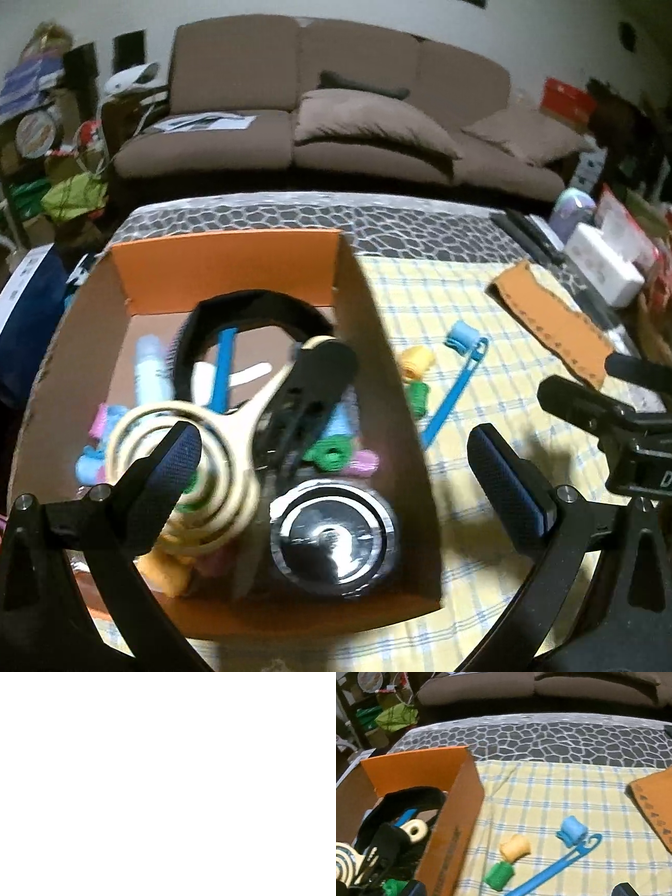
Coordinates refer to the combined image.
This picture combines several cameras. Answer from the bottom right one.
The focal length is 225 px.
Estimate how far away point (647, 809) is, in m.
0.286
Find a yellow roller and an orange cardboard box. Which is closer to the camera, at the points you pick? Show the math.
Yellow roller: pixel (514, 848), depth ≈ 26.5 cm
Orange cardboard box: pixel (451, 838), depth ≈ 23.8 cm
Comparison: 23.8 < 26.5
Closer to the camera: orange cardboard box
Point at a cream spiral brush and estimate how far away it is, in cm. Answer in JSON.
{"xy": [337, 866], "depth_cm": 19.9}
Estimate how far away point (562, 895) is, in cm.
23.9
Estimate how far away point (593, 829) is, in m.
0.290
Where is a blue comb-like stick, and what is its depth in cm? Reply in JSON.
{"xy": [543, 876], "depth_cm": 25.3}
